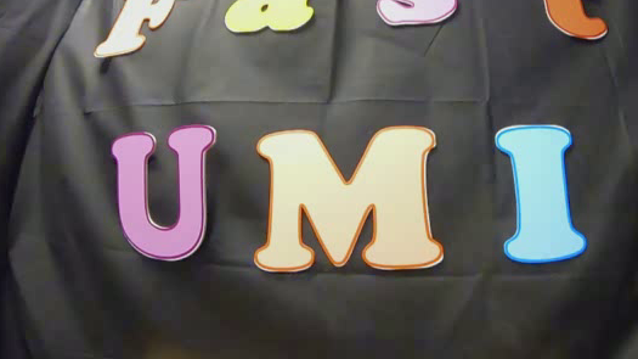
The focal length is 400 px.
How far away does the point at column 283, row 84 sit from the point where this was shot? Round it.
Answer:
79 cm.
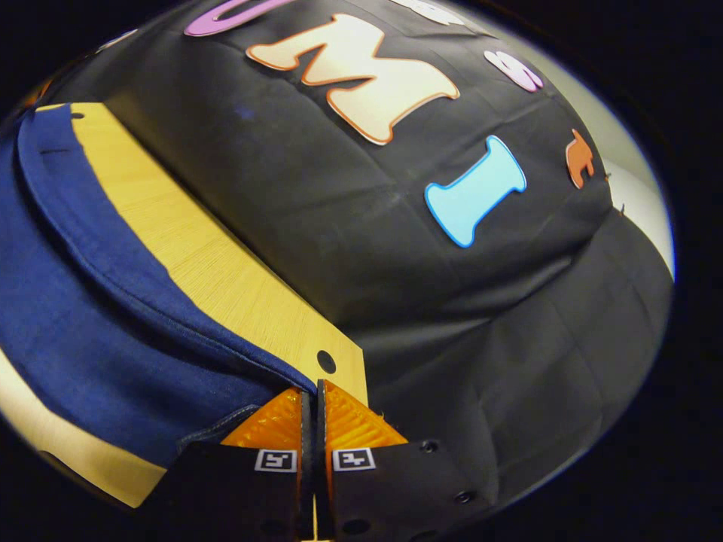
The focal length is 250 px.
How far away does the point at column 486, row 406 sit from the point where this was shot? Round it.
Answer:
56 cm.
